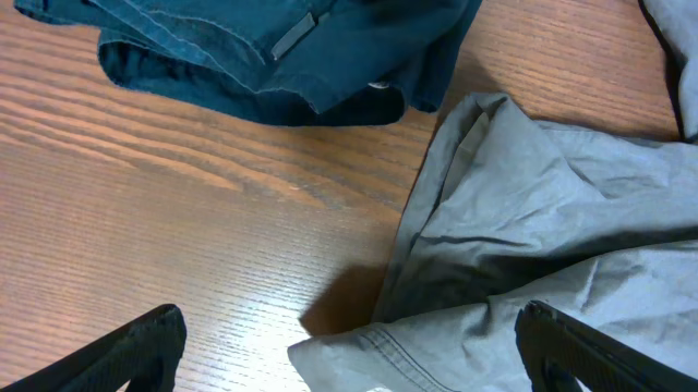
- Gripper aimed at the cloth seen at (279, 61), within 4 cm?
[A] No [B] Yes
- A
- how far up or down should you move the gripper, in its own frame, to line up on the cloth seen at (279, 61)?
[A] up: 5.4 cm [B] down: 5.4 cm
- A
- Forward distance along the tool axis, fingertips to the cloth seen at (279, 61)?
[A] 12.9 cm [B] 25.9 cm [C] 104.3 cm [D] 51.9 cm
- A
